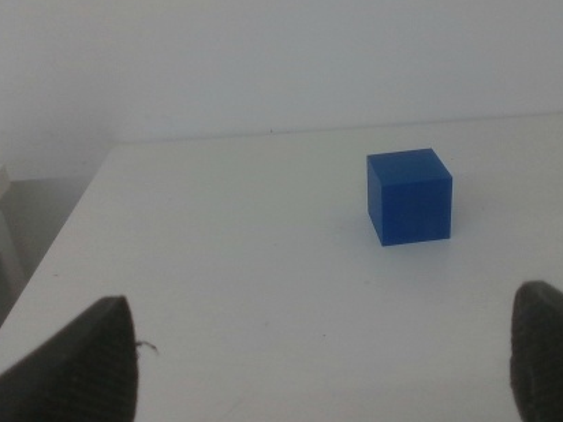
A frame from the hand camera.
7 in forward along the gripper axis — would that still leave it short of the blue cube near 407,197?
yes

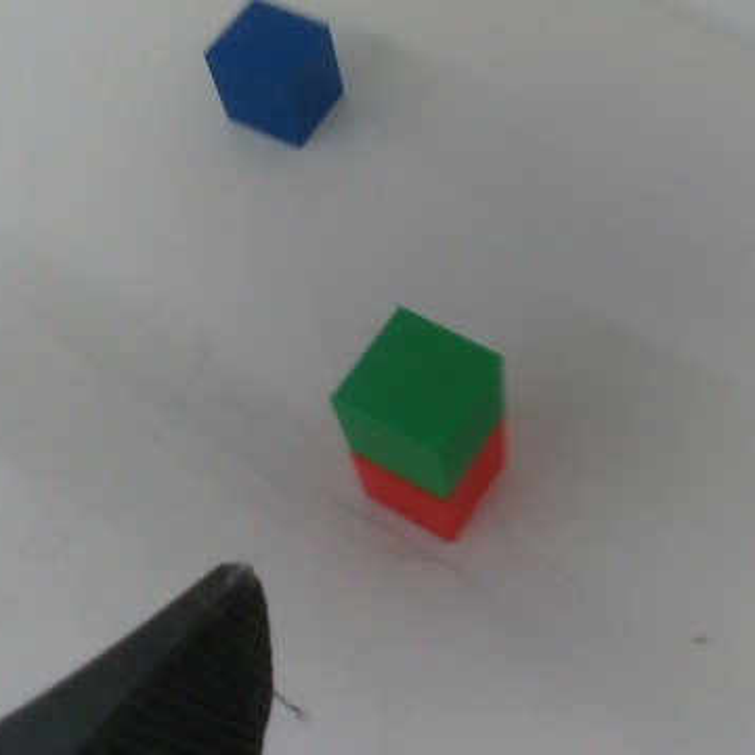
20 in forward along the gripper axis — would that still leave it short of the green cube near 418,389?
no

